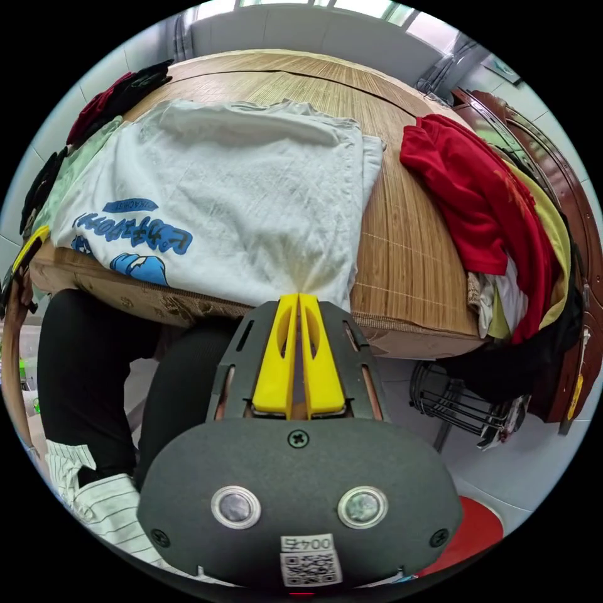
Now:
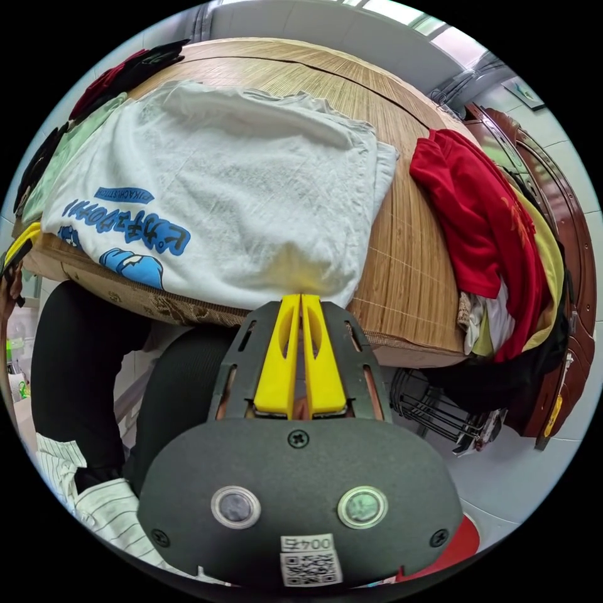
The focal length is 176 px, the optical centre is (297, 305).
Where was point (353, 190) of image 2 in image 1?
[341, 181]
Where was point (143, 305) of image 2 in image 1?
[153, 307]
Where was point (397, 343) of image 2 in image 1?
[405, 327]
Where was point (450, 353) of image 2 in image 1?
[464, 337]
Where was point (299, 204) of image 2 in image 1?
[291, 199]
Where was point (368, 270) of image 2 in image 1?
[366, 255]
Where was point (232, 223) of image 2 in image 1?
[230, 223]
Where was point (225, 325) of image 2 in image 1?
[228, 316]
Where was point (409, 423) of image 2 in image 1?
[431, 421]
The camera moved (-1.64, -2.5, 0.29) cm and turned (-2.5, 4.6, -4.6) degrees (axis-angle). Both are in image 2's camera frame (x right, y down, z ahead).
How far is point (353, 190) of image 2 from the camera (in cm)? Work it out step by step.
In image 1: (341, 181)
Lens distortion: too large to triangulate
Depth ≈ 21.8 cm
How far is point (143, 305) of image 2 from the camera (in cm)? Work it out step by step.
In image 1: (153, 307)
Lens distortion: too large to triangulate
Depth ≈ 19.9 cm
